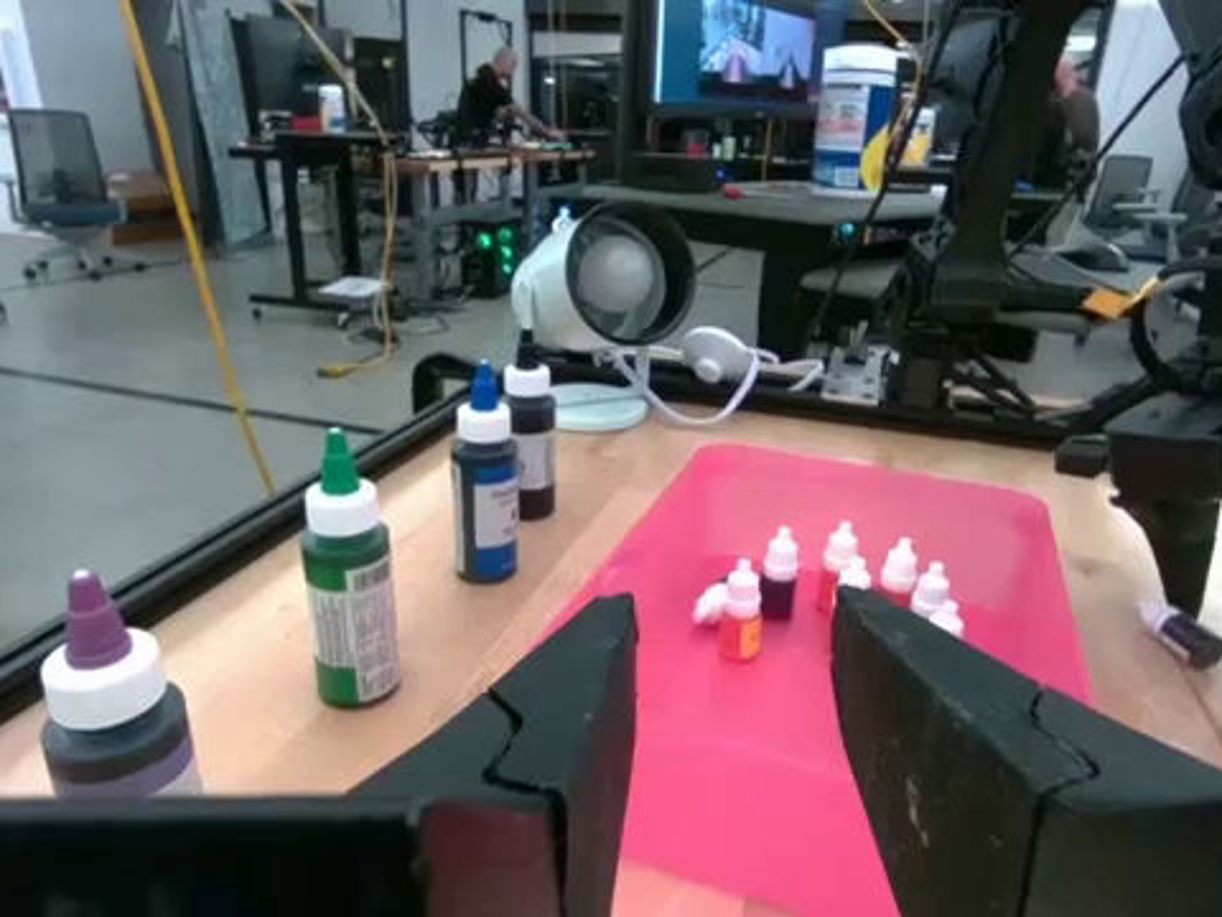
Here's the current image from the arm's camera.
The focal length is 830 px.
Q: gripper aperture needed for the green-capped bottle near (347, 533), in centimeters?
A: 3.2 centimeters.
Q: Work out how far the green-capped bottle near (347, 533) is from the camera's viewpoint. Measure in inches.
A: 12.6 inches.
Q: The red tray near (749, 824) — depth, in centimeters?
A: 26.2 centimeters.
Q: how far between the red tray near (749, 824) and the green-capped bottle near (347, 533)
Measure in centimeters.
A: 18.2 centimeters.
